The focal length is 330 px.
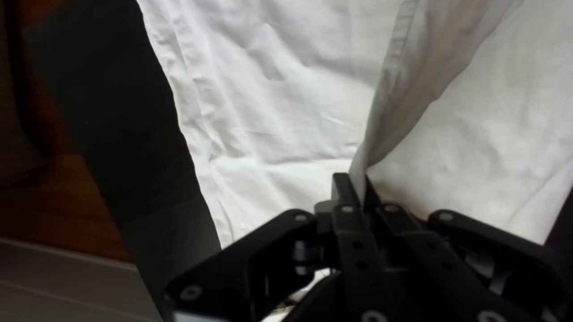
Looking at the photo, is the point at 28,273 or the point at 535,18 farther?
the point at 28,273

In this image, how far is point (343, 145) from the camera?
26.6 cm

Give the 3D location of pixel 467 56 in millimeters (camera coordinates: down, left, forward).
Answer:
(-68, -114, 209)

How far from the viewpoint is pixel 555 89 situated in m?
0.202

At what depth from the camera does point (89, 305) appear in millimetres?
836

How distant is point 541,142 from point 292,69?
0.178 meters

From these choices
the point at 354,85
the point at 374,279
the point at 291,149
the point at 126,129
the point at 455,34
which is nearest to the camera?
the point at 374,279

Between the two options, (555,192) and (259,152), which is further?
(259,152)

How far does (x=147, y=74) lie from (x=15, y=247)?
1186 mm

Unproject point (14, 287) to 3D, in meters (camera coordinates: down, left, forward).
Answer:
(0.347, 0.757, 0.909)

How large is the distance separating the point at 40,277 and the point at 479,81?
3.897ft

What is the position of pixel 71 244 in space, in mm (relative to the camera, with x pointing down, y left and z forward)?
(273, 715, 1087)

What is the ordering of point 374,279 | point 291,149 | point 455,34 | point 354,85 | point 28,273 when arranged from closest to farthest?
point 374,279, point 455,34, point 354,85, point 291,149, point 28,273

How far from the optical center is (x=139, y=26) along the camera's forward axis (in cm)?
30.3

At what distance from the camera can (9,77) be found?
969mm

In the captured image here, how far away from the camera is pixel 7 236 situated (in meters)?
1.189

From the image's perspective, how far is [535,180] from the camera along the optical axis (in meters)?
0.212

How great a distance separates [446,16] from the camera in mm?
186

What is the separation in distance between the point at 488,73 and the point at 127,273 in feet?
3.397

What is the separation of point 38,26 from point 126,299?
0.737 metres

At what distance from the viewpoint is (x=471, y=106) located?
0.216m

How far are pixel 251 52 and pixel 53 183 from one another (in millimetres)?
1076

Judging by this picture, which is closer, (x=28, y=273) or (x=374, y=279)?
(x=374, y=279)
